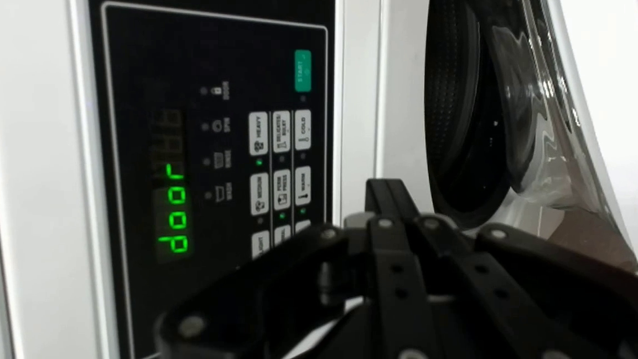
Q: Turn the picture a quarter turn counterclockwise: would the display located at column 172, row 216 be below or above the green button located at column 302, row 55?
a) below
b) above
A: a
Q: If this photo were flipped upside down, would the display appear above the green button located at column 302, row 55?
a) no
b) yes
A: b
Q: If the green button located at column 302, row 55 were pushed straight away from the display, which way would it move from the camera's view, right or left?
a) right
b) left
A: a
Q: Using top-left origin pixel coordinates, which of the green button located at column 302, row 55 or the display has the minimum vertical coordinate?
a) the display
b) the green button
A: b
